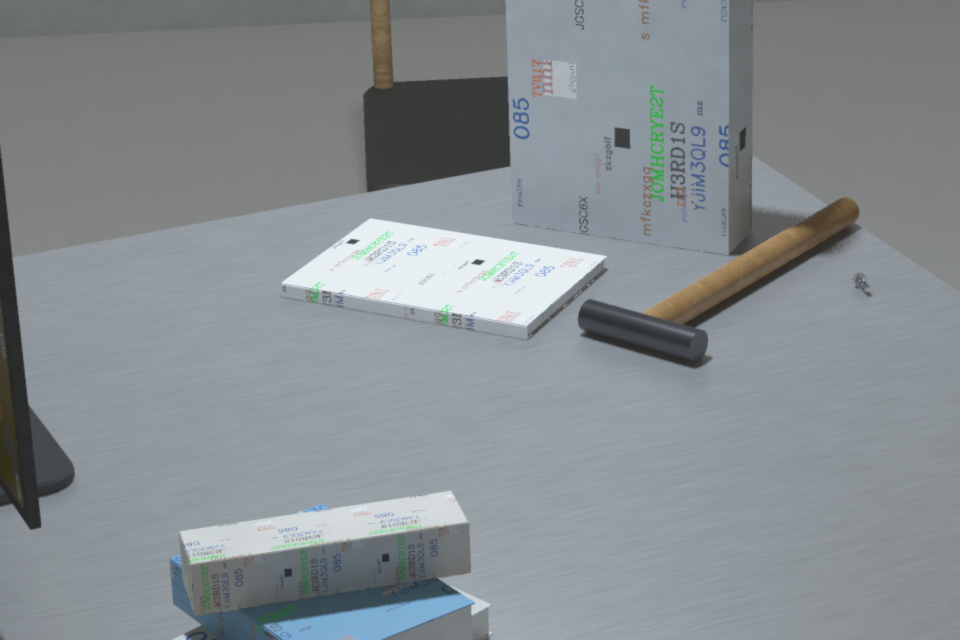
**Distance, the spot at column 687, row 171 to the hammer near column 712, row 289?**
The estimated distance from the hammer near column 712, row 289 to the spot at column 687, row 171 is 15 cm.

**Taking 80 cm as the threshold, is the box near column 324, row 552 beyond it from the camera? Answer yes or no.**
yes

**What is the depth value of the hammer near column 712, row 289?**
Looking through the camera, the hammer near column 712, row 289 is about 233 cm away.

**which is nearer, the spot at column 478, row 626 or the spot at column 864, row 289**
Between the spot at column 478, row 626 and the spot at column 864, row 289, the lens is nearest to the spot at column 478, row 626.

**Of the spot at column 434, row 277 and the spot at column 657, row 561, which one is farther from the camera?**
Of the spot at column 657, row 561 and the spot at column 434, row 277, the more remote from the camera is the spot at column 434, row 277.

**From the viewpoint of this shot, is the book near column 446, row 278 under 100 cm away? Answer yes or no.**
no

